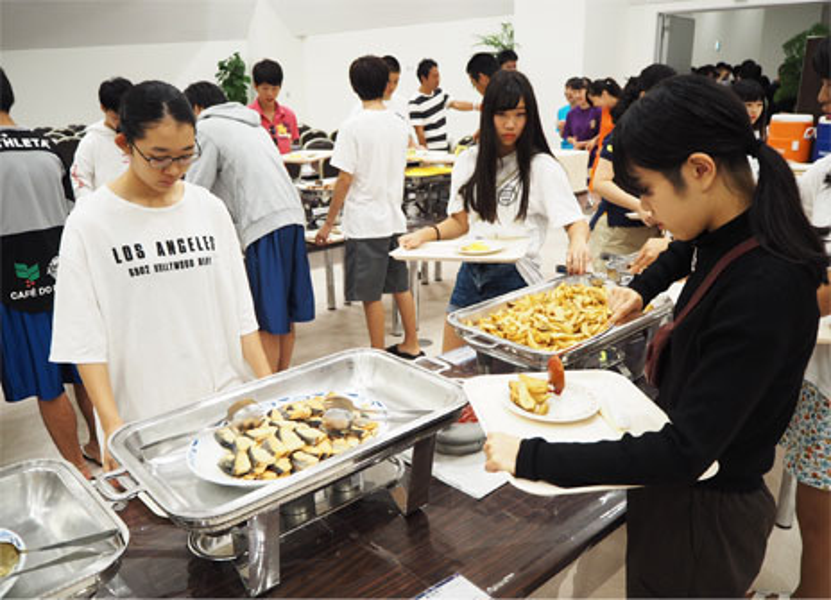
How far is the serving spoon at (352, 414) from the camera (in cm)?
99.6
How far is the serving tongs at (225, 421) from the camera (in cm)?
99.8
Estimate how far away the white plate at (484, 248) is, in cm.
181.8
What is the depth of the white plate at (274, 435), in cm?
87.9
